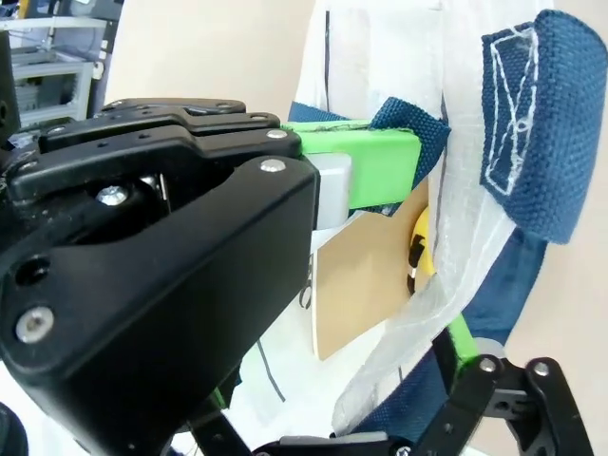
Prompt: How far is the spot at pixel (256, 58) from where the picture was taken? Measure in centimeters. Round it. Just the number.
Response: 38

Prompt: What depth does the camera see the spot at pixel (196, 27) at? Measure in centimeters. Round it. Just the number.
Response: 42

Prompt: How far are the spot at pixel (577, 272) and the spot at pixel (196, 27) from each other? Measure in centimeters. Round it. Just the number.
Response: 55

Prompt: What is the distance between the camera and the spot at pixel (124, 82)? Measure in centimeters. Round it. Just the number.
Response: 54

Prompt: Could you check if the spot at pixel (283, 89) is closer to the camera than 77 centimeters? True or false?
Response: True

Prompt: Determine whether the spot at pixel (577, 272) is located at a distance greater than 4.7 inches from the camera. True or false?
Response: True

